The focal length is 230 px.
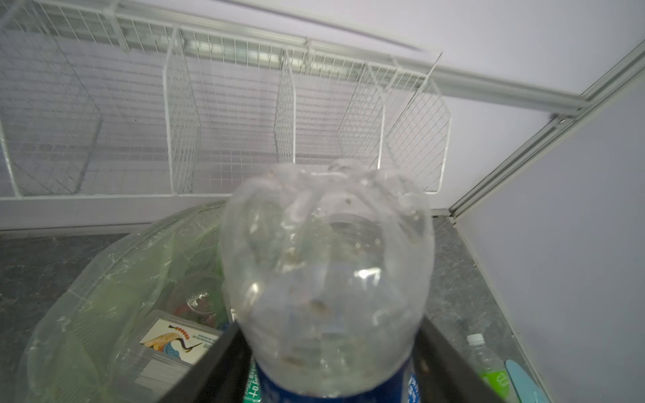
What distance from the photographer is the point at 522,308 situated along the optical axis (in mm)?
636

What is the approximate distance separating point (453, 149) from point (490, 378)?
0.462m

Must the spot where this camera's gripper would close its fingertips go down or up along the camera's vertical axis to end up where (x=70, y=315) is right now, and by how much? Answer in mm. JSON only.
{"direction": "down", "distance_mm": 32}

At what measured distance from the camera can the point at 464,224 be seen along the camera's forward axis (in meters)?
0.774

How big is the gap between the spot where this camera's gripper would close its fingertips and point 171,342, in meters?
0.206

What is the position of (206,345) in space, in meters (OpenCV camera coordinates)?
(-0.120, 0.137, 0.226)

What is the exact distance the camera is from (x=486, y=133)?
53.7cm

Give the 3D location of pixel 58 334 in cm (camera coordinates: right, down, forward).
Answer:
(-19.4, 9.2, 16.5)

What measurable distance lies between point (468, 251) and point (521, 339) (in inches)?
9.23

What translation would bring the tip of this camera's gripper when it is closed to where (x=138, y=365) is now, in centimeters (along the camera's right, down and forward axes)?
(-17.2, 9.2, 11.3)

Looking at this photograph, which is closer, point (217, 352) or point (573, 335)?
point (217, 352)

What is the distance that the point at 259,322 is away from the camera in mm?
75

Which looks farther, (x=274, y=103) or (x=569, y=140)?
(x=569, y=140)

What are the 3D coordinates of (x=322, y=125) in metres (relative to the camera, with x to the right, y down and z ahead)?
(-0.008, -0.123, 0.415)

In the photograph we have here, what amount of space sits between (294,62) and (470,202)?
0.703m

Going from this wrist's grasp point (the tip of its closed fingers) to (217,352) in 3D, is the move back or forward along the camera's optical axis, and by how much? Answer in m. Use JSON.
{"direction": "back", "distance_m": 0.023}

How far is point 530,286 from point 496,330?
0.516 feet

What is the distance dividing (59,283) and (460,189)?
3.157 ft

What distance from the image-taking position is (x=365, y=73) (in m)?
0.335

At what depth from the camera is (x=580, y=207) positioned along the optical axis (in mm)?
519

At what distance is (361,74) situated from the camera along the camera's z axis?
0.336 m

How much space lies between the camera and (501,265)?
0.687m

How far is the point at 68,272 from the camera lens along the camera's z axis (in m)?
0.419

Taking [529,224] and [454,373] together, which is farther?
[529,224]

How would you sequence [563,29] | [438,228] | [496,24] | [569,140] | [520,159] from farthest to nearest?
[438,228]
[520,159]
[569,140]
[563,29]
[496,24]

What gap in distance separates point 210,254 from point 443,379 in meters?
0.292

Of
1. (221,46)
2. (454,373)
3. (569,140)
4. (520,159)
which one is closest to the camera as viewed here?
(454,373)
